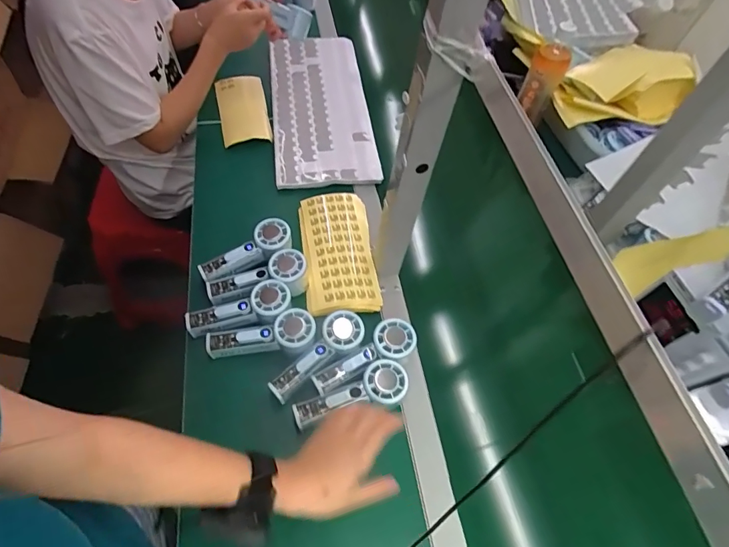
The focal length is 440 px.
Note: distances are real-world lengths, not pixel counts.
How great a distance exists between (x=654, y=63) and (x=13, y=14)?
4.923ft

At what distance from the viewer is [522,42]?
3.032ft

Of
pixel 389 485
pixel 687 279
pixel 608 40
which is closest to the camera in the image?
pixel 389 485

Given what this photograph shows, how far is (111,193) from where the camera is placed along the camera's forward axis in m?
1.045

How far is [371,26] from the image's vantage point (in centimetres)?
201.4

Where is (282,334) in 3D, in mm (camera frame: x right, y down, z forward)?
(-114, 84, 594)

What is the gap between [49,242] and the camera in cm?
126.0

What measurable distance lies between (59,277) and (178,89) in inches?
42.68

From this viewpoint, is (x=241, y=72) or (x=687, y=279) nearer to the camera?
(x=687, y=279)

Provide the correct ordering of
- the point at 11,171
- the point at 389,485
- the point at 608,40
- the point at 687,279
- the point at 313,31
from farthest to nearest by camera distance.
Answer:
the point at 11,171
the point at 313,31
the point at 608,40
the point at 687,279
the point at 389,485

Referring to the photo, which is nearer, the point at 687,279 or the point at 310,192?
the point at 687,279

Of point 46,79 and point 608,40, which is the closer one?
point 46,79

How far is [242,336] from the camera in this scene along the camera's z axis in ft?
1.976

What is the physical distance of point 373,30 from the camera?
201.2cm

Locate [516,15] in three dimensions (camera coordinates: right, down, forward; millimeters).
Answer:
(320, -549, 970)

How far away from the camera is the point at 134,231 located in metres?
1.079

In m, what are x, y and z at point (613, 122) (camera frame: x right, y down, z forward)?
(0.462, -0.284, 0.871)

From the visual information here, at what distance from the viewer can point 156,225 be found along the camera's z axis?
3.449 feet

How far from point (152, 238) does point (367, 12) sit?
1490 mm

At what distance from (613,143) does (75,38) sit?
93.3 cm

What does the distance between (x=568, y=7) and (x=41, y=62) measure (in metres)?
1.022

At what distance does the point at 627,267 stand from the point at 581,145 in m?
0.311

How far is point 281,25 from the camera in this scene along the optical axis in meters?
0.920
